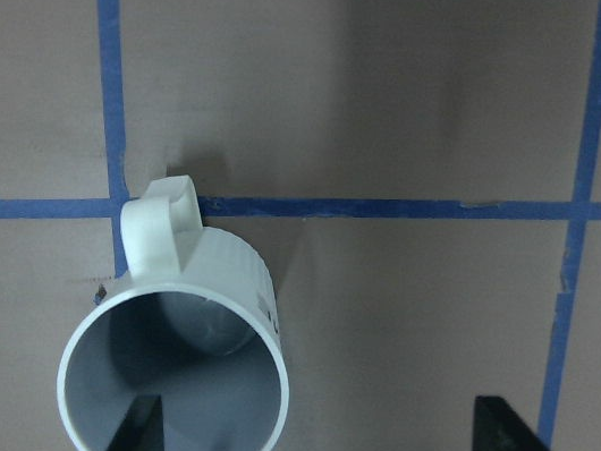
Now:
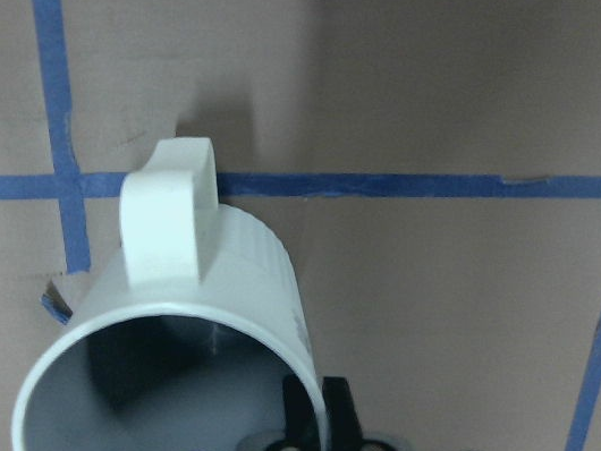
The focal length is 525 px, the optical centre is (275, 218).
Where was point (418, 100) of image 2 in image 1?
[391, 141]
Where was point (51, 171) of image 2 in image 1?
[107, 196]
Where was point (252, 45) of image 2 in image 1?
[262, 101]
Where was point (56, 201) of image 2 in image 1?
[109, 219]
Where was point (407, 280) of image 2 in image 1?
[388, 286]
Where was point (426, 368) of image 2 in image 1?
[408, 364]
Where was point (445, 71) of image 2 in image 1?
[411, 119]
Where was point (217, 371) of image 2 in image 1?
[232, 360]
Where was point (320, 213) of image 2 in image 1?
[316, 230]
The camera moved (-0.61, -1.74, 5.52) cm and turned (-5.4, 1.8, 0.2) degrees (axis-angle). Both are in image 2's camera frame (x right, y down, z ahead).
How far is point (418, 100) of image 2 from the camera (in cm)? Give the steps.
In image 1: (391, 141)
Lens distortion: small
Without the rotation = (391, 141) rotated by (5.4, -1.8, -0.2) degrees = (375, 90)
Shift in x = 375 - 418 = -43 px
Pixels from centre = 375 - 275 = 100 px
Depth = (focal length · move right - pixels from centre · move ahead) / shift = (525 · (-0.61) - 100 · 5.52) / (-43) = (-320.25 - 552) / (-43) = -872.25 / (-43) = 20.3 cm
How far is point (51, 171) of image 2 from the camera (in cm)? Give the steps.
In image 1: (107, 196)
Lens distortion: small
Without the rotation = (107, 196) rotated by (5.4, -1.8, -0.2) degrees = (87, 146)
Shift in x = 87 - 51 = 36 px
Pixels from centre = 87 - 275 = -188 px
Depth = (focal length · move right - pixels from centre · move ahead) / shift = (525 · (-0.61) - (-188) · 5.52) / 36 = (-320.25 - (-1037.76)) / 36 = 717.51 / 36 = 19.9 cm
